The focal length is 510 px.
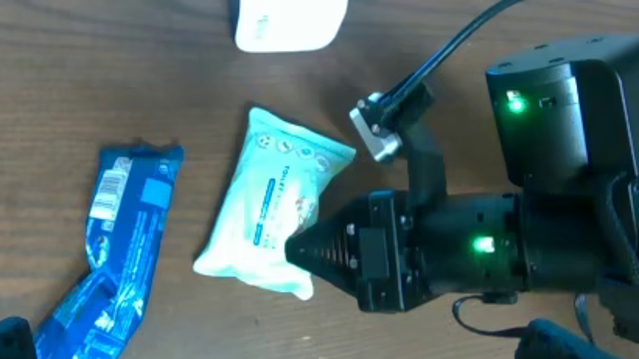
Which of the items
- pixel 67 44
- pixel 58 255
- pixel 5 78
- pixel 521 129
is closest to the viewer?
pixel 521 129

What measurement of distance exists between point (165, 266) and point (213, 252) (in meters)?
0.04

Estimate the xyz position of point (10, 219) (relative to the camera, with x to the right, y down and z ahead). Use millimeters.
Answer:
(-213, 28, 329)

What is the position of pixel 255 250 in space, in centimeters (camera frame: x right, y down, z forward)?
(-4.4, 4.9, 34.5)

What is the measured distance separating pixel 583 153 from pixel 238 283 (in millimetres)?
238

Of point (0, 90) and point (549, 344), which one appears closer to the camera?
point (549, 344)

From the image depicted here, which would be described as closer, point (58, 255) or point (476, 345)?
point (58, 255)

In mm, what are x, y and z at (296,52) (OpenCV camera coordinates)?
(-21, -112, 442)

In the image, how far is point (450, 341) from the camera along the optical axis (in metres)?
0.41

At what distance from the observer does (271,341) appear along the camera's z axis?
1.190ft

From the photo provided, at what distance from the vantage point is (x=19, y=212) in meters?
0.33

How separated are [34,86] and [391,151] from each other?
267mm

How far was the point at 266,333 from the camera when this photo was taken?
1.191ft

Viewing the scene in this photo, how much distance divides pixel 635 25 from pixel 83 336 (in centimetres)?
64.2

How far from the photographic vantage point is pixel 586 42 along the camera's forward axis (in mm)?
240

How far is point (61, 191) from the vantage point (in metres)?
0.34

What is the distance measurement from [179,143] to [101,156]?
0.191 feet

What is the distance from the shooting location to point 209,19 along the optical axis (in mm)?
425

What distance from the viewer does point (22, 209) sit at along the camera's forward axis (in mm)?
333

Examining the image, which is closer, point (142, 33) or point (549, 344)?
point (549, 344)

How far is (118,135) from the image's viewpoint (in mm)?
370

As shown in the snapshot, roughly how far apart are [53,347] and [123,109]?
6.99 inches

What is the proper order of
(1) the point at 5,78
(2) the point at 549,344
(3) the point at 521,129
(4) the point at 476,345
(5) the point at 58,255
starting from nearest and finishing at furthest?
(2) the point at 549,344 < (3) the point at 521,129 < (5) the point at 58,255 < (1) the point at 5,78 < (4) the point at 476,345
